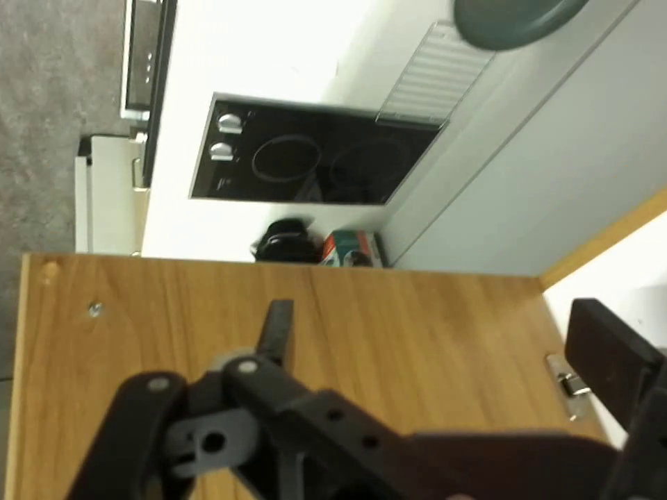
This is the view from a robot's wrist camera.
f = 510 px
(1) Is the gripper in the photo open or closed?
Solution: The gripper is open.
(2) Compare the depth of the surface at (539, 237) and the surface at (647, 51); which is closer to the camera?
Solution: the surface at (647, 51)
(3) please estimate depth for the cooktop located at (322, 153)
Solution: around 1.122 m
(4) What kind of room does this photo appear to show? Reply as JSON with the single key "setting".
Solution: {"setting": "kitchen"}
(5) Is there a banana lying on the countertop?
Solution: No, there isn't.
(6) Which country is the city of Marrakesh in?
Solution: Morocco
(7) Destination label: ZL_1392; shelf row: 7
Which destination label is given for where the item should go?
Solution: The destination label is ZL_1392.
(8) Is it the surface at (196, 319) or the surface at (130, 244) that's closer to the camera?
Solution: the surface at (196, 319)
